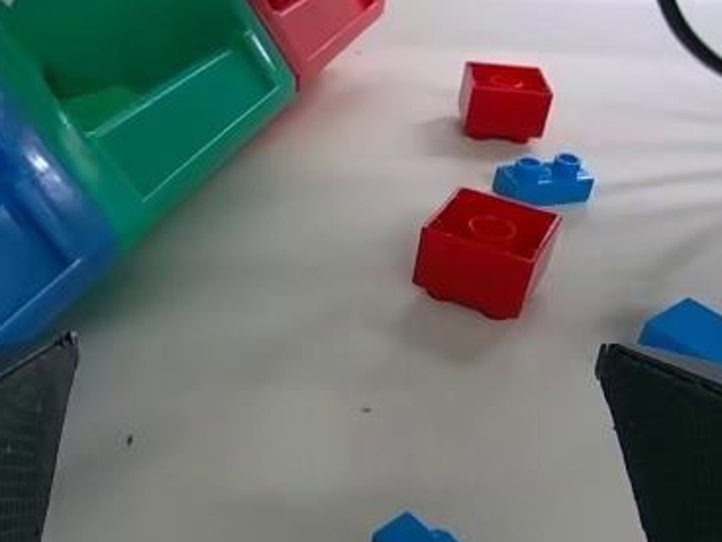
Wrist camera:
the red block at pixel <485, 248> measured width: 3.5 cm
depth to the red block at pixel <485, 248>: 21.1 cm
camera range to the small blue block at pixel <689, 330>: 19.6 cm
